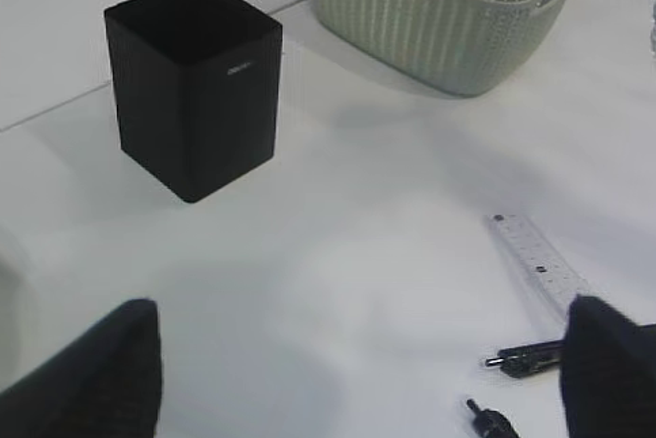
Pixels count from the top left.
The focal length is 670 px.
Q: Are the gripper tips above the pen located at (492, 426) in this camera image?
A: Yes.
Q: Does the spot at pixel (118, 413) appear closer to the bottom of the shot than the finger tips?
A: Yes.
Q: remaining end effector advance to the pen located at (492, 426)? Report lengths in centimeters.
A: 15.5 centimetres.
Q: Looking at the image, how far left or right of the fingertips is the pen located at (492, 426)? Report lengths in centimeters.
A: 6.5 centimetres to the right.
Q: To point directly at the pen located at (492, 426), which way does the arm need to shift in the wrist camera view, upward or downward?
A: Down.
